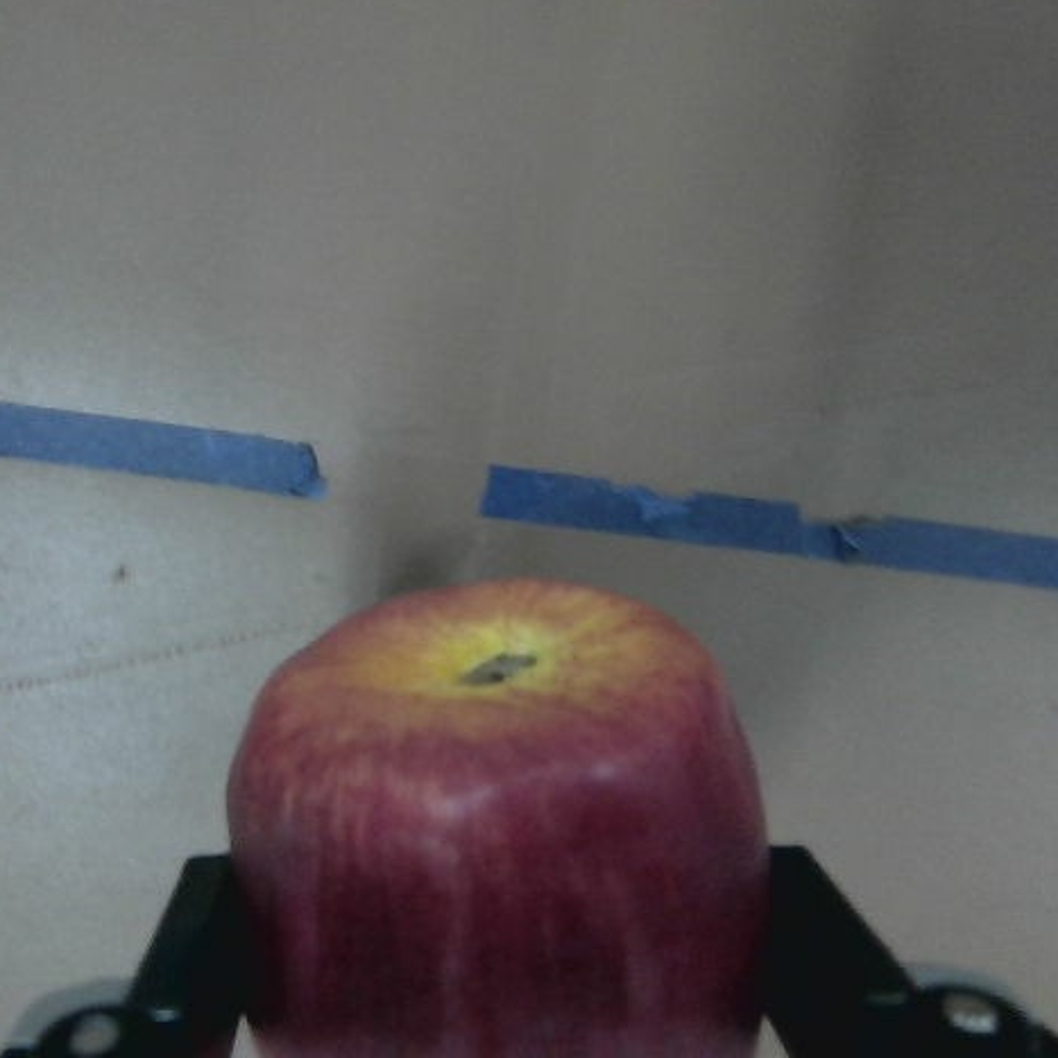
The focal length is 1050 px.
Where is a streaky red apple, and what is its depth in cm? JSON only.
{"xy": [497, 837], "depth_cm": 12.2}
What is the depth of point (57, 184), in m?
0.180
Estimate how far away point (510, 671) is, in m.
0.146
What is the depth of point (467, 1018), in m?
0.121
